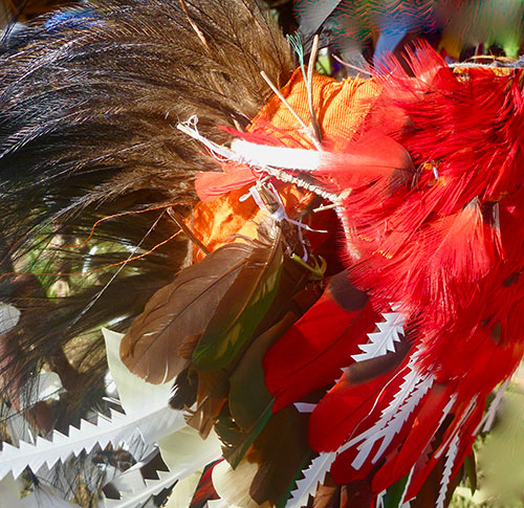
Give me the width of the white zigzag strip seen at (x=383, y=337), please. Measure in millimeters. about 18 millimetres
Quick check: width of the brown feather seen at (x=180, y=314) in millimeters? about 39 millimetres
Give me the width of the orange fabric seen at (x=333, y=128), please. Measure in millimeters. about 63 millimetres
how far apart the brown feather seen at (x=180, y=314) and the orange fabric seen at (x=333, y=128)
Measure in millimeters. about 157 millimetres
